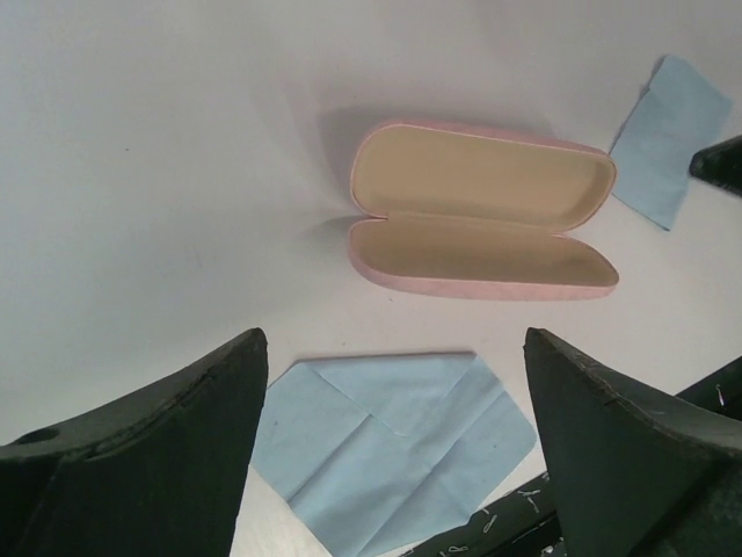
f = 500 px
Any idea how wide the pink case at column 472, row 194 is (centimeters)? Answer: 9.0 centimeters
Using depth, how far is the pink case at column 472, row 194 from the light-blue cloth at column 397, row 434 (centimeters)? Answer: 14.6 centimeters
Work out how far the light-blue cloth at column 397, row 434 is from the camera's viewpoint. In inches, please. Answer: 11.2 inches
